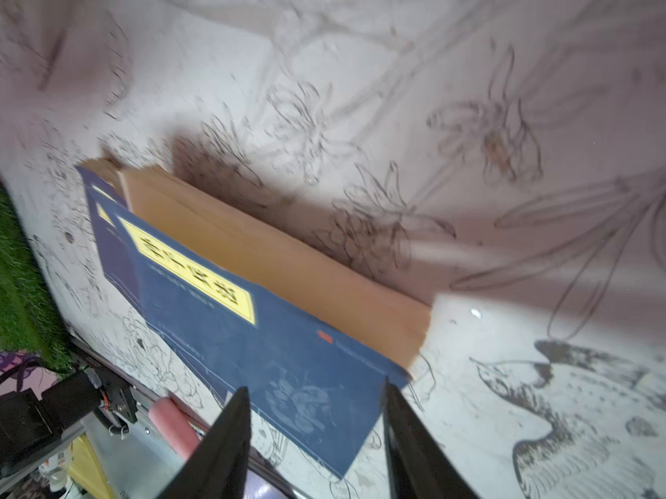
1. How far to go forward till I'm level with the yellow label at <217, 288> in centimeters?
6.2 centimetres
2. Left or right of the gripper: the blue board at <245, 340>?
left
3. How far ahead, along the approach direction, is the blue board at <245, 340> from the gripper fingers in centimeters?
6.6 centimetres
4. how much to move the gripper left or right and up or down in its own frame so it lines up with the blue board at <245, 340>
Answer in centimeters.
4.0 centimetres to the left, then 3.9 centimetres down
